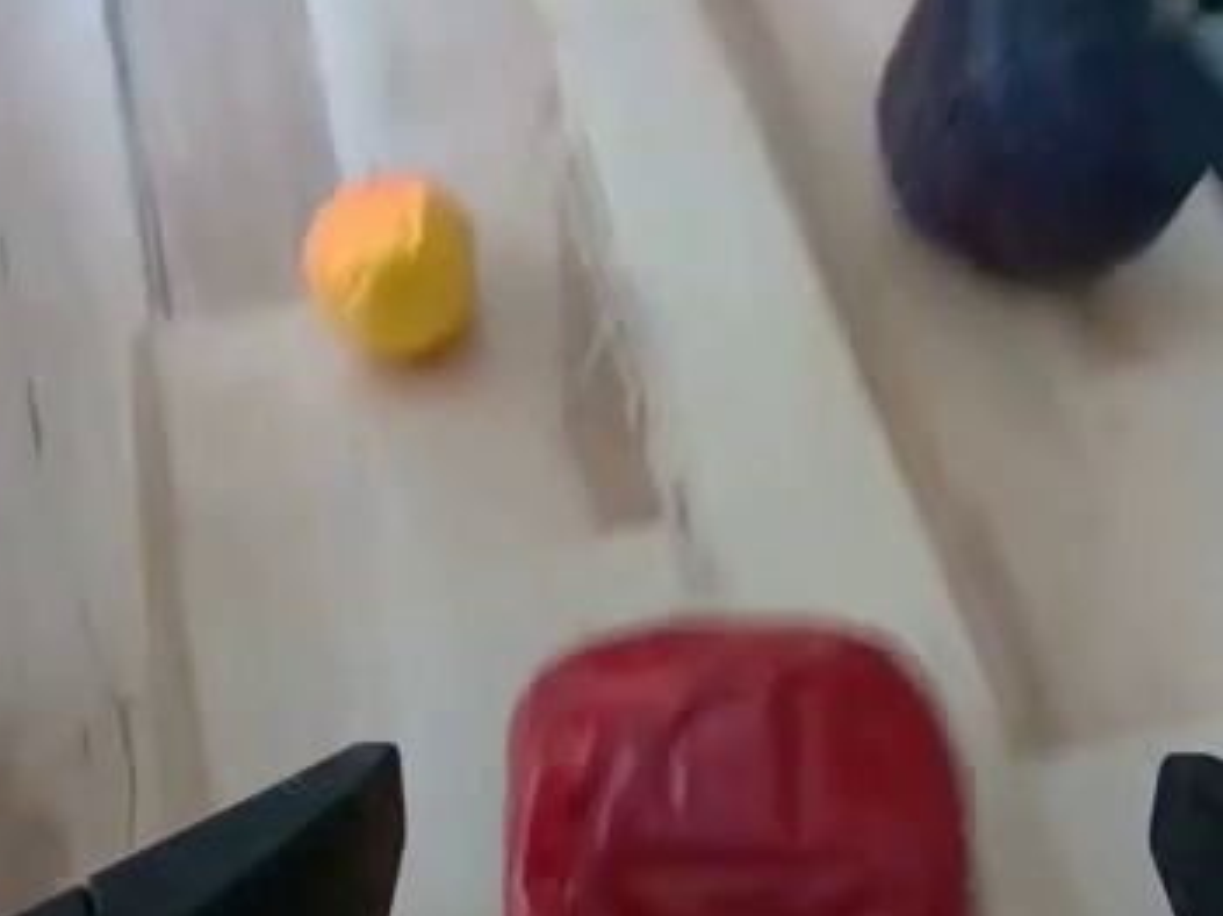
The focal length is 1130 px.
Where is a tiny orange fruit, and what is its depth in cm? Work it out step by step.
Location: (398, 269)
Opposite edges: (390, 175), (390, 363)
Span in the image = 363 - 175 = 188 px
Real span ≈ 3.2 cm
Depth = focal length * real span / span in the image = 1130 * 3.2 / 188 = 19.2 cm
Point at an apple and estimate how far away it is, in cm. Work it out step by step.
Location: (740, 851)
Opposite edges: (506, 856), (966, 856)
Span in the image = 966 - 506 = 460 px
Real span ≈ 5.1 cm
Depth = focal length * real span / span in the image = 1130 * 5.1 / 460 = 12.5 cm
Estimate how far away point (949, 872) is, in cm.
12.4
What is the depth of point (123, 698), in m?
0.179
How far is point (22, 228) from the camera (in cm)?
22.2
